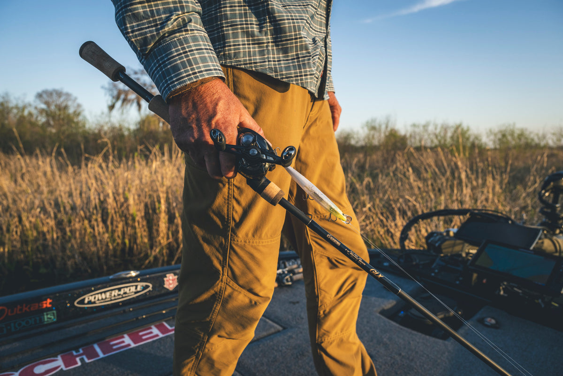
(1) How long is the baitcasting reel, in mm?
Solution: 106
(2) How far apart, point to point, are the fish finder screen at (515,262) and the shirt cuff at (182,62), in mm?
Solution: 998
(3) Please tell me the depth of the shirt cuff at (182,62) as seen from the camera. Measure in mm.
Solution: 548
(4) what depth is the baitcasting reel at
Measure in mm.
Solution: 524
